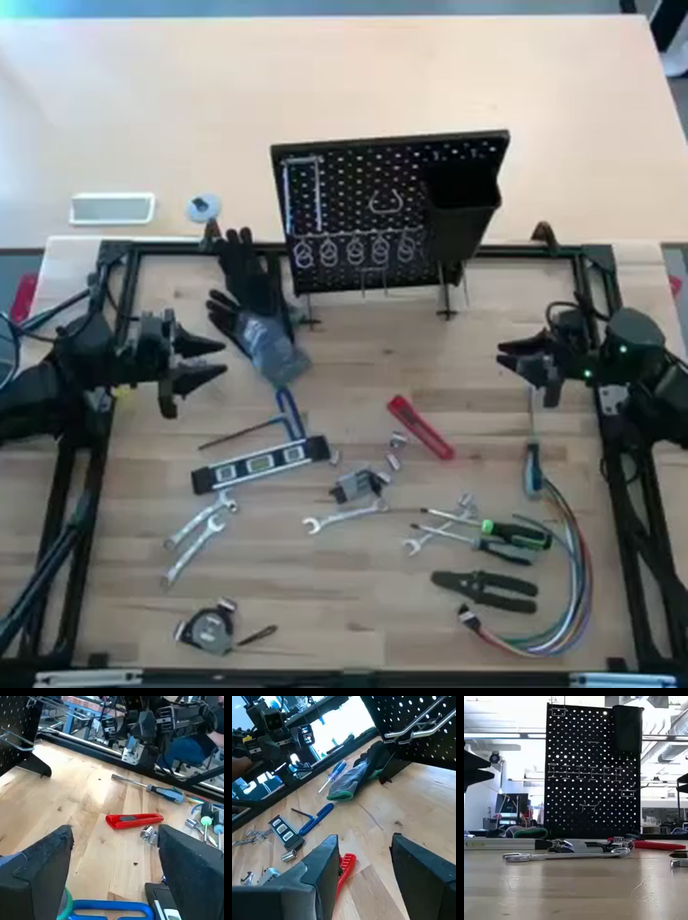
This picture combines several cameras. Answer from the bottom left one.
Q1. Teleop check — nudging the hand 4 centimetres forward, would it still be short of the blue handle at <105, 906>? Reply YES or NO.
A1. YES

